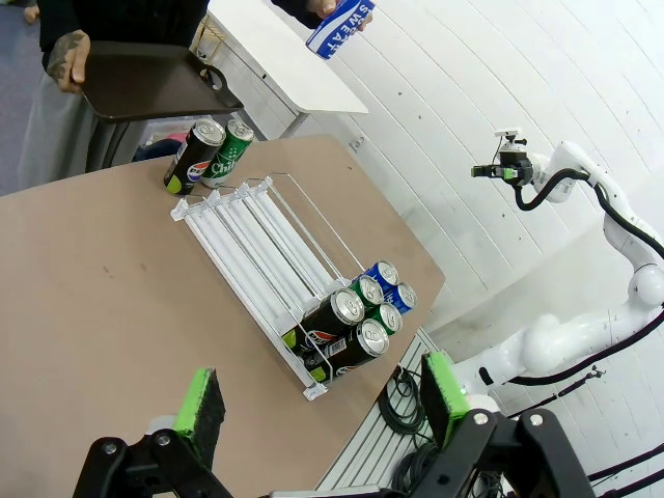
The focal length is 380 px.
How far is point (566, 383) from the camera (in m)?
1.828
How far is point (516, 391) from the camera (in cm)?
204.3
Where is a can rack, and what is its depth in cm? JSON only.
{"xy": [271, 259], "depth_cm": 67.0}
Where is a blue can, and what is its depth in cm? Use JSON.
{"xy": [402, 296], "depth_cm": 63.4}
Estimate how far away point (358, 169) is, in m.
1.136
